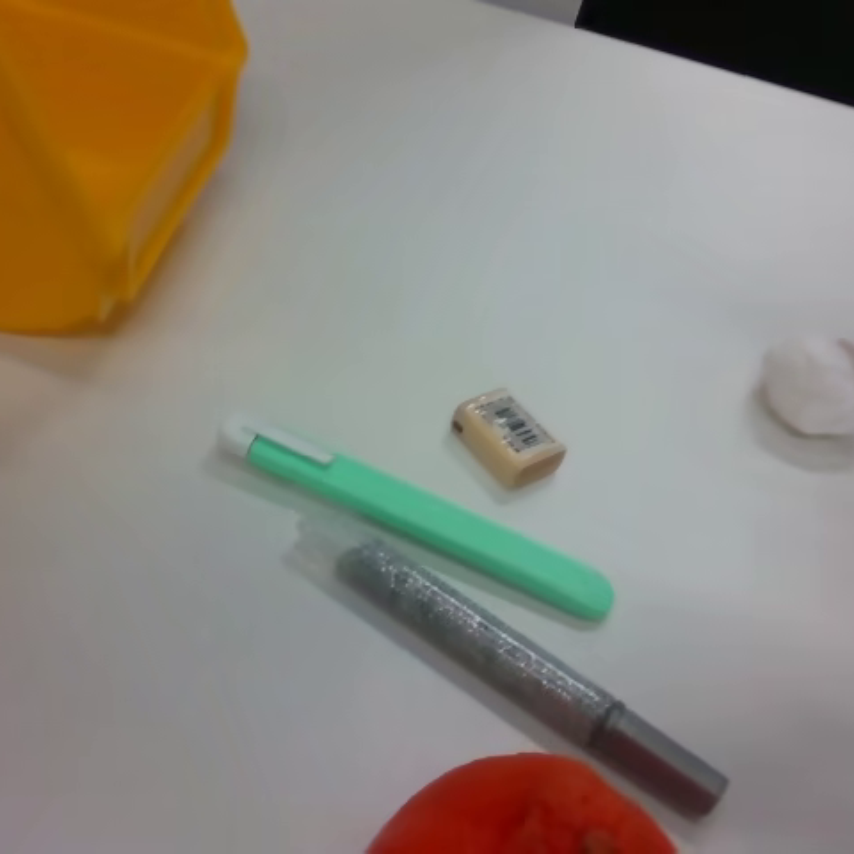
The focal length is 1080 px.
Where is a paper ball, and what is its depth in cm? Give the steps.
Pixel: (813, 383)
Endpoints: (808, 337), (808, 435)
Span in the image = 435 - 337 = 98 px
Physical span: about 3.4 cm
Depth = focal length * physical span / span in the image = 1080 * 3.4 / 98 = 37.5 cm
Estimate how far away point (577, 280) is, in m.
0.436
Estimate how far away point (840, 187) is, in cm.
51.2
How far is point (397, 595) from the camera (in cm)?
30.4
